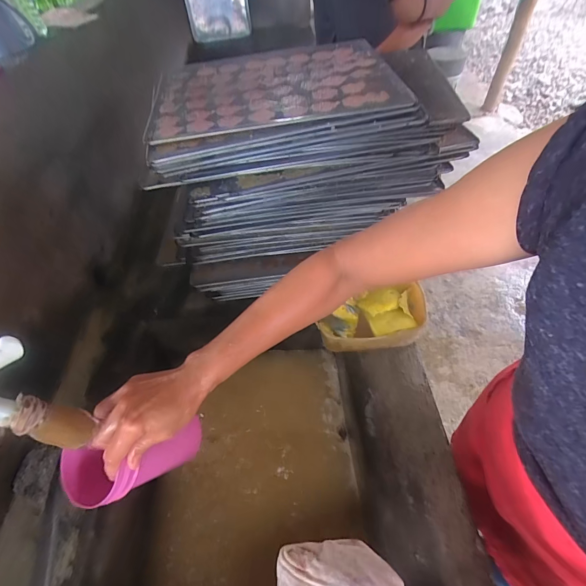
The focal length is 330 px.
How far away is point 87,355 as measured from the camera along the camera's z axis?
668 mm

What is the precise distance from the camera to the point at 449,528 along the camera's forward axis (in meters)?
0.46

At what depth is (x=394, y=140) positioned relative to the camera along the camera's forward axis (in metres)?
0.56

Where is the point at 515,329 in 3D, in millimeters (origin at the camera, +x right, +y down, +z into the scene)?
(974, 158, 1451)

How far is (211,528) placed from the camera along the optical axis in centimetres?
64.0

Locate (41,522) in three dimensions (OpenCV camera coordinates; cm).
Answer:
(-37.7, 34.5, 49.8)

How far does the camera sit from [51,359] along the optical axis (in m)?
0.61

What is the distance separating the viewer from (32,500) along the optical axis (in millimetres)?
513

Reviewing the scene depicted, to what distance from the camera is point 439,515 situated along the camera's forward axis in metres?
0.47

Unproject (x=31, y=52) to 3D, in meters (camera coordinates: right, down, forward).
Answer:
(-0.510, -0.470, 0.648)

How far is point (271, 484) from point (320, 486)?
0.10 m

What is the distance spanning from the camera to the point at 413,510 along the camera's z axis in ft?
1.54

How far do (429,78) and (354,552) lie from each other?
80.5 cm

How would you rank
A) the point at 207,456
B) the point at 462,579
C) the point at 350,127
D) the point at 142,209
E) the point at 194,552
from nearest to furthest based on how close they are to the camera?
the point at 462,579 < the point at 350,127 < the point at 194,552 < the point at 207,456 < the point at 142,209

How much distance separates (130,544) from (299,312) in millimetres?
589

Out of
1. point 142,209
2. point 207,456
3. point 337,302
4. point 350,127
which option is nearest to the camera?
point 337,302

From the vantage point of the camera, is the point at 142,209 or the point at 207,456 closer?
the point at 207,456

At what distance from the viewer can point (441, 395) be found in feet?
4.30

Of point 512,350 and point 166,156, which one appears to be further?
point 512,350

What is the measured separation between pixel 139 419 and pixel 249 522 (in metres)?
0.46

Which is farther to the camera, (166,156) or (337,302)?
(166,156)

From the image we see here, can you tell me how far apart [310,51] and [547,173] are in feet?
2.42

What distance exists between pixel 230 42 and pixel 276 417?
7.592 feet
